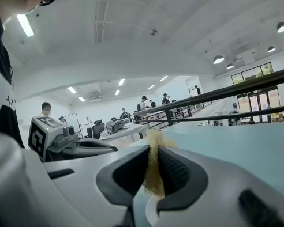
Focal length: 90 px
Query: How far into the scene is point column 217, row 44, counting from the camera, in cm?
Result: Close to 258.1 cm.
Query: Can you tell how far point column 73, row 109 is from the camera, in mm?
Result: It's roughly 5287 mm from the lens.
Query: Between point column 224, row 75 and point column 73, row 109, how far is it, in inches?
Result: approx 410.7 in
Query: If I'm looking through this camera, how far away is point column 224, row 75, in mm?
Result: It's 3917 mm away.
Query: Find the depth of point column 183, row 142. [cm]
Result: The depth is 53.8 cm.
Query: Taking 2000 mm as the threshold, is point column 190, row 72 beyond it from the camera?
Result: yes
